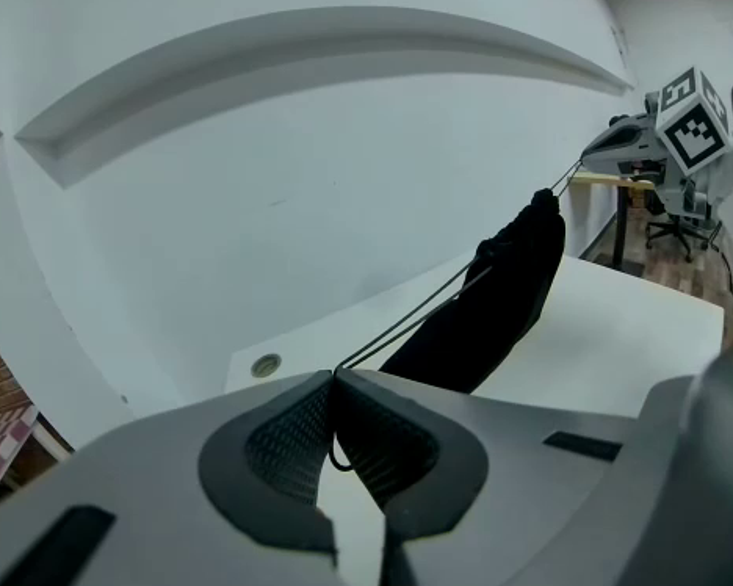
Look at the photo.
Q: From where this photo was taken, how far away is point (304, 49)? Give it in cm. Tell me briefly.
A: Point (304, 49) has a depth from the camera of 44.2 centimetres.
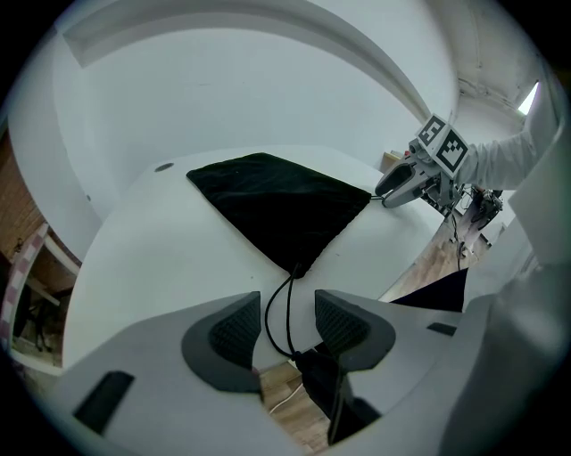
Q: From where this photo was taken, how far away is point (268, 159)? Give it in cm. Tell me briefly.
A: Point (268, 159) has a depth from the camera of 34.8 centimetres.
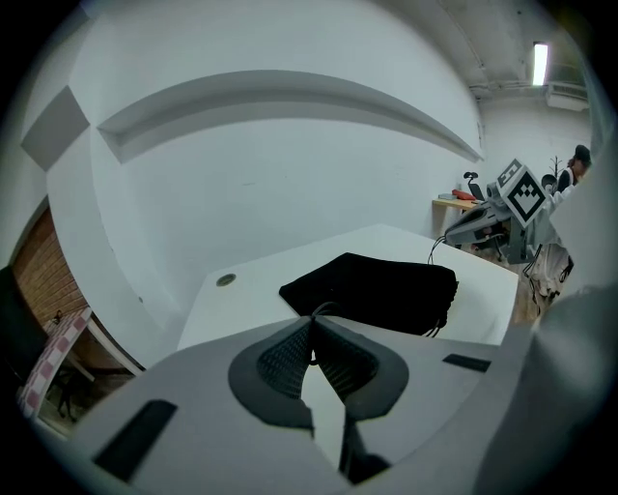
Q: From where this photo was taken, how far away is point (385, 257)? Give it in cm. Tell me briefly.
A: Point (385, 257) has a depth from the camera of 40.6 centimetres.
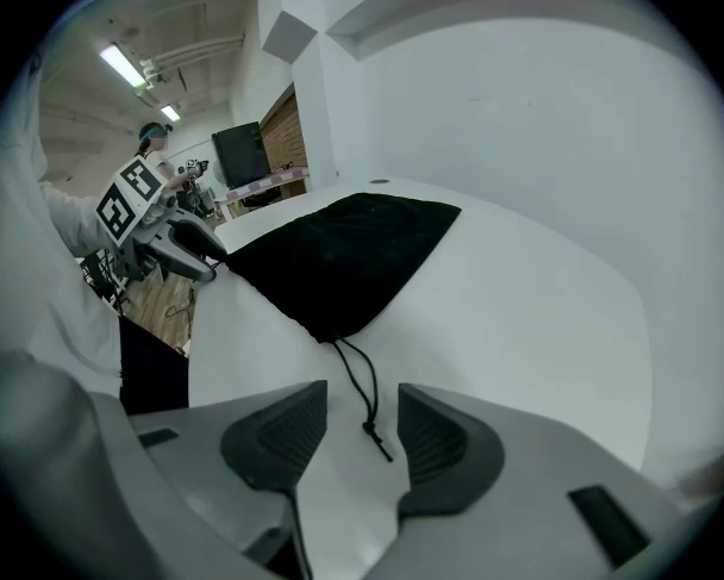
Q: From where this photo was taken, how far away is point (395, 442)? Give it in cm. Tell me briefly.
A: Point (395, 442) has a depth from the camera of 8.3 centimetres.
